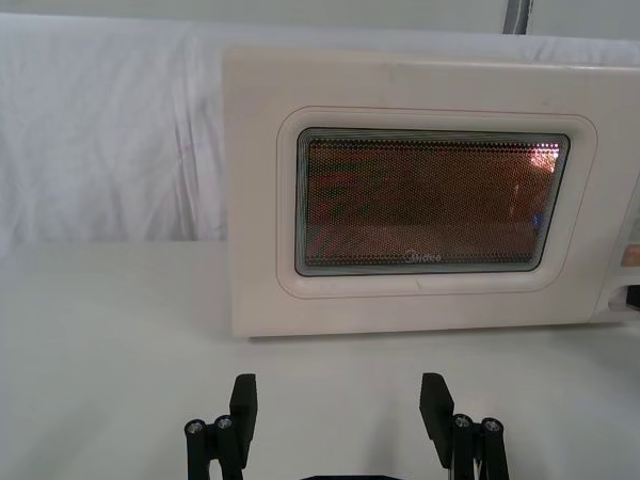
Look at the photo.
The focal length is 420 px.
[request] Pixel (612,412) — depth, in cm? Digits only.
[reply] 32
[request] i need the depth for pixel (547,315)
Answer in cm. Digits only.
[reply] 41
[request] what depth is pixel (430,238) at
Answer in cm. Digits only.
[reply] 36
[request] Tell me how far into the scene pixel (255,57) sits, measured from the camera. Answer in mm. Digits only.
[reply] 284
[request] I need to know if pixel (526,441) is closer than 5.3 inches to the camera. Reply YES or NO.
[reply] NO.
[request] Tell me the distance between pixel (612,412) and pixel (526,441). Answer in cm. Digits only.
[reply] 8
